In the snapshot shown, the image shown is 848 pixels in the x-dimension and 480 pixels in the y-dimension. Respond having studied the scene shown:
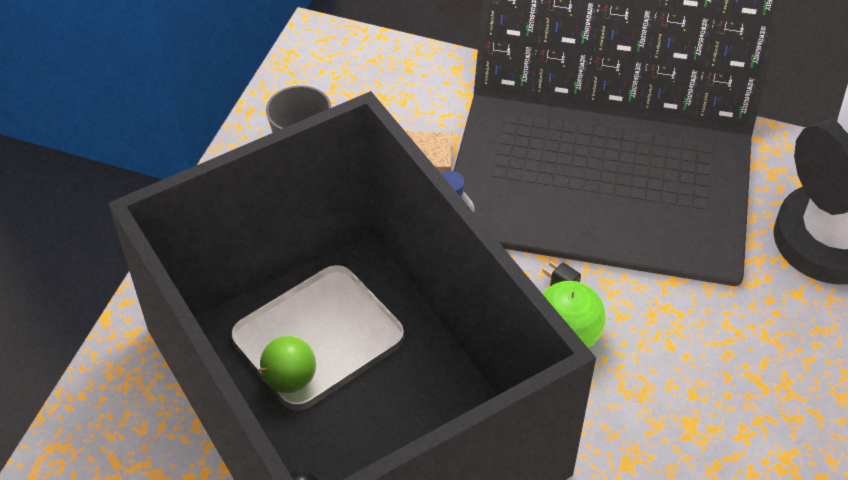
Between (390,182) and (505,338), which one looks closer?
(505,338)

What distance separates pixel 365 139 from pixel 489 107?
0.297m

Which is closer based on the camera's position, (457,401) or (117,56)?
(457,401)

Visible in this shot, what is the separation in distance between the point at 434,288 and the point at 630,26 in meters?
0.427

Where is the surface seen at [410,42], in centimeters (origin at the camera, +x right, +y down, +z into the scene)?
(-1.9, -27.2, 167.0)

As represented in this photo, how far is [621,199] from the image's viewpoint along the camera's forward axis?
147.4cm

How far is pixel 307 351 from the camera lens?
1.281m

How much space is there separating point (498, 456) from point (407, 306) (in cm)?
31.0

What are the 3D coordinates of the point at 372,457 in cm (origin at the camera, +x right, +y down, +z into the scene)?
(-5.4, 22.6, 126.3)

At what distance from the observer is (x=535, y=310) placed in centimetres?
112.2

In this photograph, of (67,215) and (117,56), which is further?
(67,215)

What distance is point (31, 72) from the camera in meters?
2.311

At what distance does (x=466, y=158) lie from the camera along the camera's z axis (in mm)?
1517

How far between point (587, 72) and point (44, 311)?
118.8 centimetres

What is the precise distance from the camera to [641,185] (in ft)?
4.879

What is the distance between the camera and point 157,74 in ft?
7.172

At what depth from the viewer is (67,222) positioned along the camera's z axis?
7.752 ft
